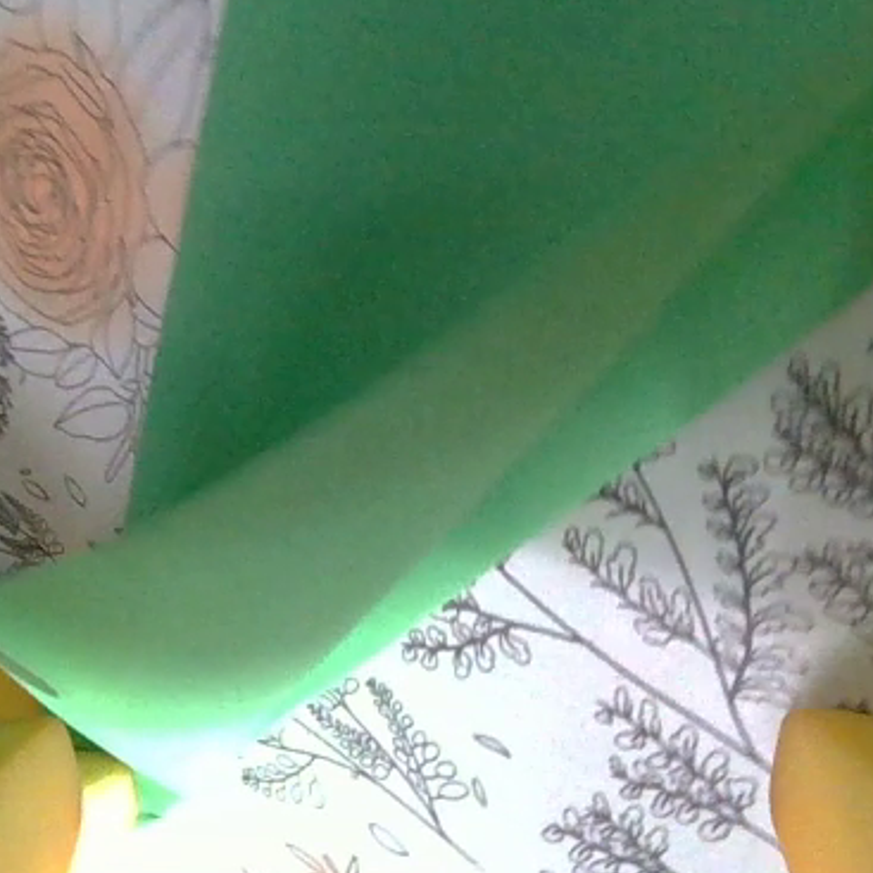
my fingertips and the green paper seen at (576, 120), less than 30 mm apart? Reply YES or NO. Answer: NO.
